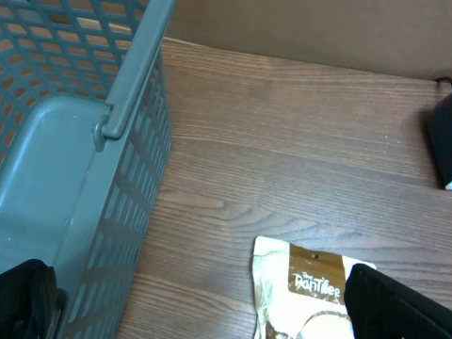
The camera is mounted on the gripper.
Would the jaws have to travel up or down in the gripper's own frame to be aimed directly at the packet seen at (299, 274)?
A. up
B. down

B.

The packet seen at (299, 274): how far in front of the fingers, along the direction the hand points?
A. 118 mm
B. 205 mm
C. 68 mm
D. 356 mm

B.

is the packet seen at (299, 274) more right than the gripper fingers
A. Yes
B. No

A.

